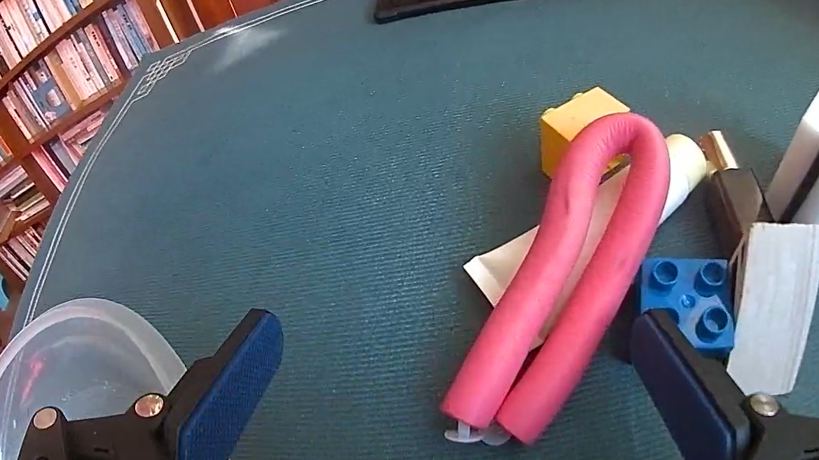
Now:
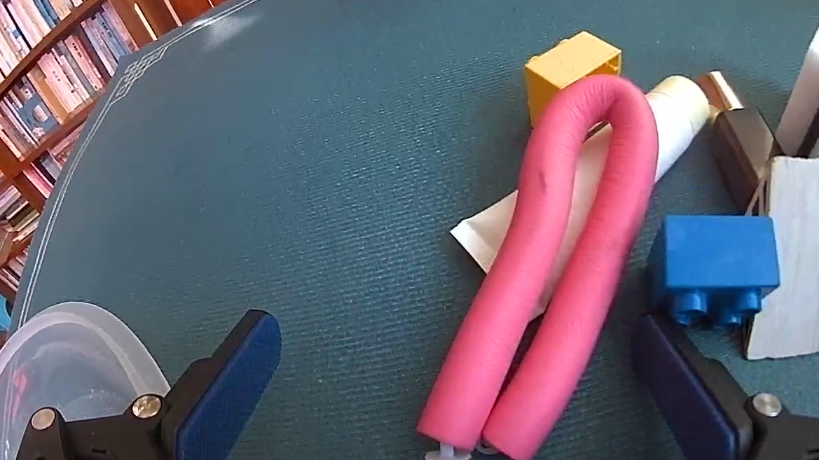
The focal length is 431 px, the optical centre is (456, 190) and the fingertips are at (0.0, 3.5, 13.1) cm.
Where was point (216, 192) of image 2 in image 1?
[236, 203]
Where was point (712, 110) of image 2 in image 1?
[708, 168]
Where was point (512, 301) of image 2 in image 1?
[530, 306]
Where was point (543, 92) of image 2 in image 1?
[555, 142]
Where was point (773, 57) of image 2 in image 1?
[774, 114]
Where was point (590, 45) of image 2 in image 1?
[603, 102]
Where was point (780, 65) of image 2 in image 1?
[779, 123]
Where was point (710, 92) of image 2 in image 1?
[709, 150]
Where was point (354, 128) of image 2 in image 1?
[375, 155]
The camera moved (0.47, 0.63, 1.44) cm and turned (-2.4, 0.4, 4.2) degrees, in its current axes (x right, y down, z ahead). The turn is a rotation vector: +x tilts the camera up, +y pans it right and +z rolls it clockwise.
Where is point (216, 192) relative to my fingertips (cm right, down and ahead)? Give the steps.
In image 1: (236, 203)
Lens distortion: too large to triangulate
Depth ≈ 19.3 cm
Right of the camera ≈ -12.1 cm
Down from the camera ≈ 0.1 cm
From the fingertips = (right, down, depth) − fingertips = (-12.1, 0.1, 19.3) − (0.0, 3.5, 13.1) = (-12.1, -3.4, 6.2) cm
Between the fingers? no
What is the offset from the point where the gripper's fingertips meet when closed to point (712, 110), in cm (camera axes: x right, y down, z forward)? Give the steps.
In image 1: (708, 168)
Lens distortion: too large to triangulate
Depth ≈ 13.7 cm
Right of the camera ≈ 9.5 cm
Down from the camera ≈ -2.9 cm
From the fingertips = (right, down, depth) − fingertips = (9.5, -2.9, 13.7) − (0.0, 3.5, 13.1) = (9.5, -6.4, 0.6) cm
Between the fingers? no
